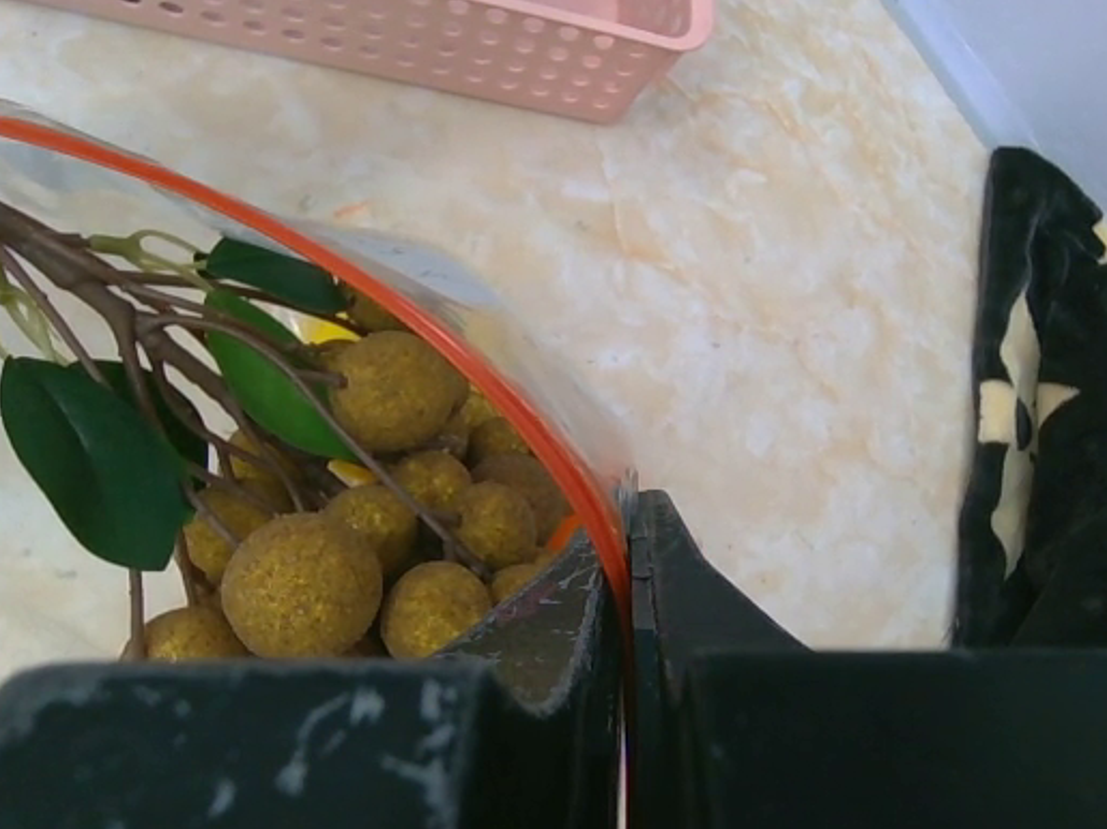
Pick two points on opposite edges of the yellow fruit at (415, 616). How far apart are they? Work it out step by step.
Actual size ≈ 2.0 cm
Edge pixels: (384, 640), (471, 575)
Size in pixels = √((471 - 384)² + (640 - 575)²) = 109 px
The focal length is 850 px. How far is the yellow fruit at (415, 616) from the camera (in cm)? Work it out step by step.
Distance from the camera = focal length × actual size / size in pixels = 850 × 2.0 / 109 = 15.6 cm
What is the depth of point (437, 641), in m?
0.152
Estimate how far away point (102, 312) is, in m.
0.159
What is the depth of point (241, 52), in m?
0.357
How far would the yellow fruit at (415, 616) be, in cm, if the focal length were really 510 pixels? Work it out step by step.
Distance from the camera = focal length × actual size / size in pixels = 510 × 2.0 / 109 = 9.4 cm
